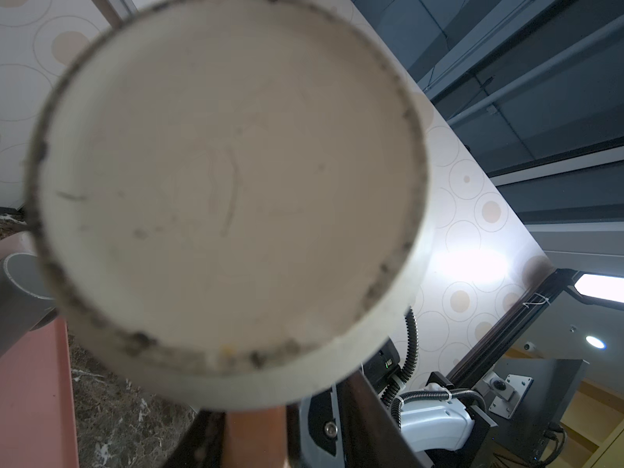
The dark grey mug at [8, 301] sits on which side of the fingers, left or right? Reply in plain English.
Answer: The answer is left.
From the tips of the fingers, how far forward along the approach axis is the dark grey mug at [8, 301]? Reply in plain English.
Answer: Approximately 17.6 cm.
